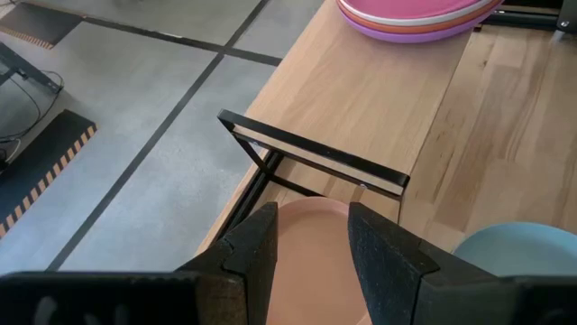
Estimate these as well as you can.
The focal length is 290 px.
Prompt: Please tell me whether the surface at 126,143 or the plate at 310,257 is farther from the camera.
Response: surface at 126,143

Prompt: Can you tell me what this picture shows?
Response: A black gripper is positioned around a peach-coloured plate by a black metal rack on a wooden table, with a light blue plate and a stack of colourful plates nearby.

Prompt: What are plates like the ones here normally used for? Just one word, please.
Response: Eating

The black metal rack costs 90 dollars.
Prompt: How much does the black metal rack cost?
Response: The black metal rack costs 90 dollars.

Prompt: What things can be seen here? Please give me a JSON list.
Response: ["black gripper", "peach plate", "light blue plate", "stack of colourful plates", "black metal rack", "wooden table", "grey tiled floor"]

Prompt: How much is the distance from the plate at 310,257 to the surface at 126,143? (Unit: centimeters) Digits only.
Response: 188.5

